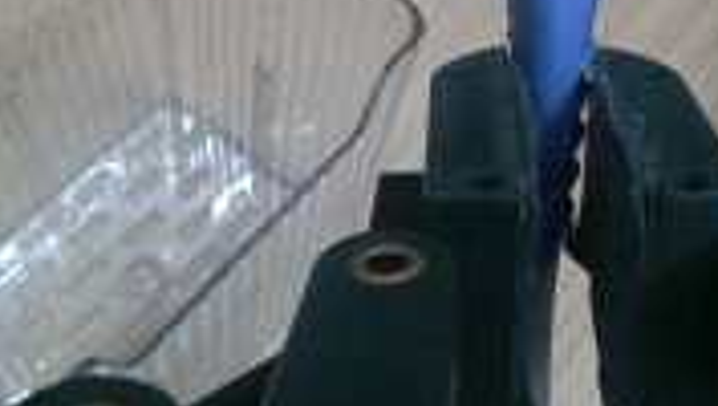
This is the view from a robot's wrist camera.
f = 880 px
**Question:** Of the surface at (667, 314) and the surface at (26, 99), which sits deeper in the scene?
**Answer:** The surface at (26, 99) is deeper.

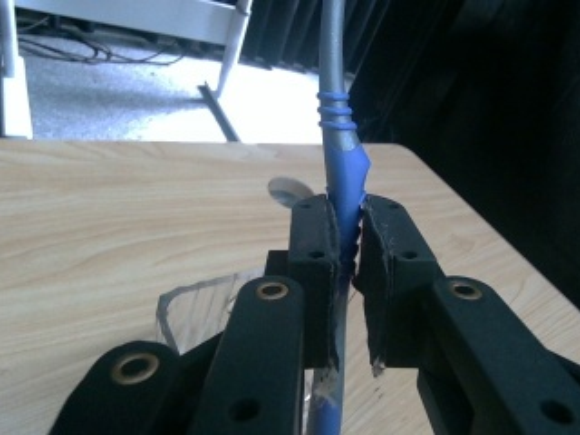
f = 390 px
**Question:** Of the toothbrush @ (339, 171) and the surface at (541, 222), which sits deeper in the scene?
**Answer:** The surface at (541, 222) is deeper.

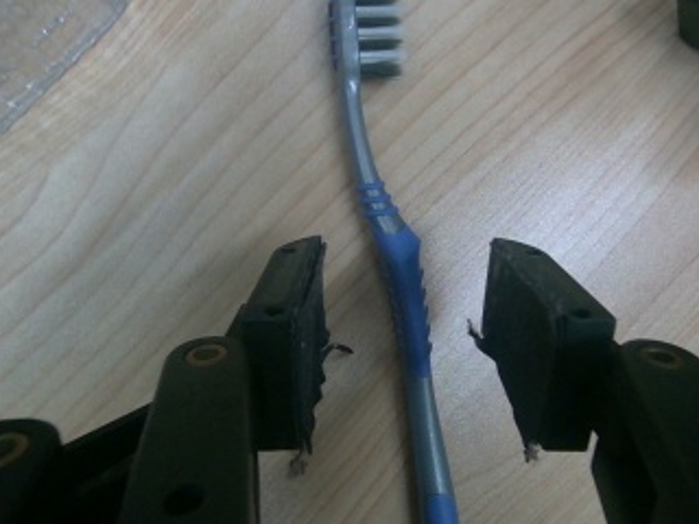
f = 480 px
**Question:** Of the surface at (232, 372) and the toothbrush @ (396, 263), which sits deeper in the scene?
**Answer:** The toothbrush @ (396, 263) is deeper.

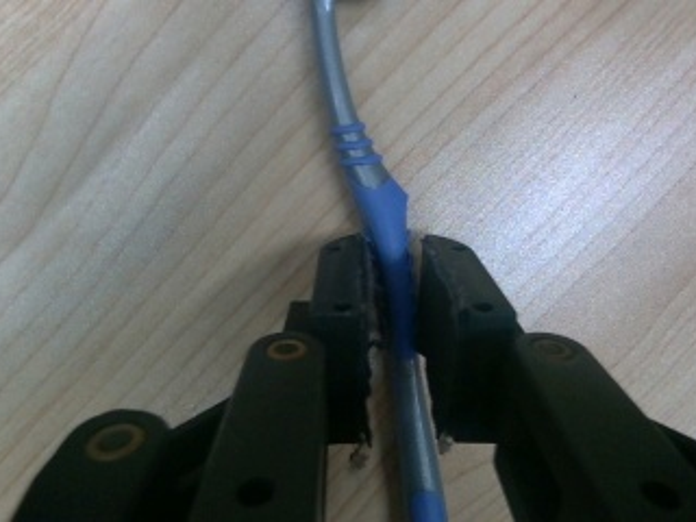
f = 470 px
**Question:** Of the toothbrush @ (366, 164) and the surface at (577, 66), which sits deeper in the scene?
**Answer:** The surface at (577, 66) is deeper.

